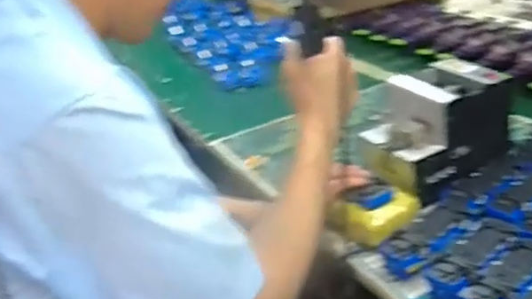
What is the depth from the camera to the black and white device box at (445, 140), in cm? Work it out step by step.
Edge pixels: (359, 134), (510, 134)
True size across the view ≈ 21.3 cm
Apparent size = 510 − 359 = 151 px
Focal length ≈ 610 px
Depth = focal length × true size / apparent size = 610 × 21.3 / 151 = 86.0 cm
